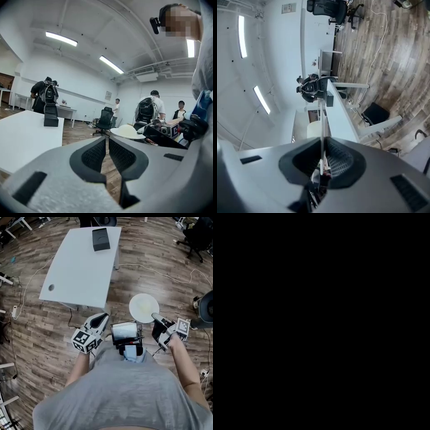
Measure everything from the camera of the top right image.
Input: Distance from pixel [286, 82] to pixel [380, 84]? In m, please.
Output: 3.487 m
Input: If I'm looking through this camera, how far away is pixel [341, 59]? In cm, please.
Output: 192.2 cm
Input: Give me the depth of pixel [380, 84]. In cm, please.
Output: 79.4 cm
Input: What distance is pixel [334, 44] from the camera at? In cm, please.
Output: 218.9 cm
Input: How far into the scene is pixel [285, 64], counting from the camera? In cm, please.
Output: 241.3 cm
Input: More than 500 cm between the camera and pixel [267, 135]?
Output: no
